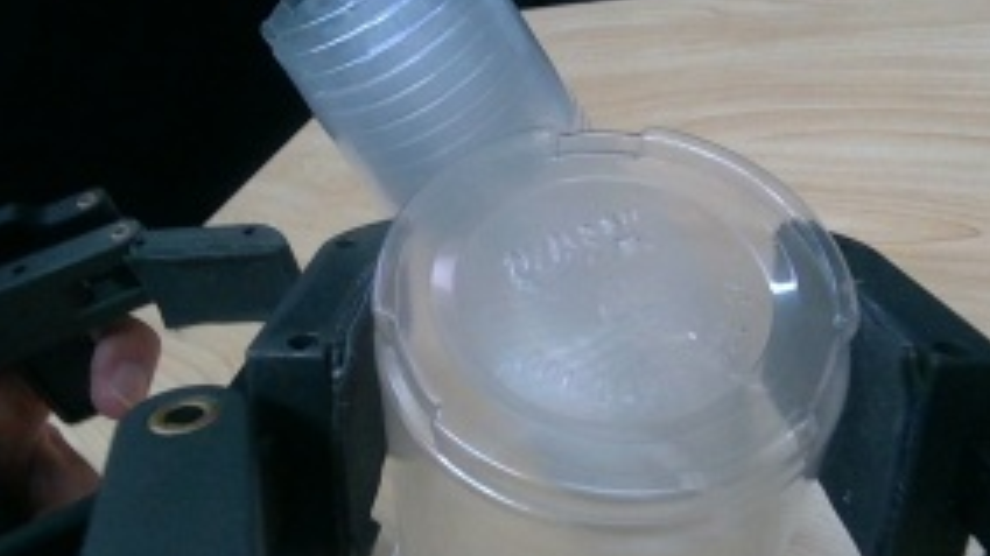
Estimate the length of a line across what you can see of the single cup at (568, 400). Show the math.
Actual span ≈ 4.7 cm
Opposite edges: (386, 400), (841, 400)
Span in the image = 841 - 386 = 455 px
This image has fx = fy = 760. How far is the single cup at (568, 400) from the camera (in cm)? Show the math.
Distance from the camera = focal length * actual span / span in the image = 760 * 4.7 / 455 = 7.9 cm
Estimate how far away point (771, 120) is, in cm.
36.1
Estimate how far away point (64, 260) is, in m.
0.173
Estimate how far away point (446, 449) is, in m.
0.075
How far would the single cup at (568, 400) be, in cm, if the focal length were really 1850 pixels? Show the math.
Distance from the camera = focal length * actual span / span in the image = 1850 * 4.7 / 455 = 19.1 cm
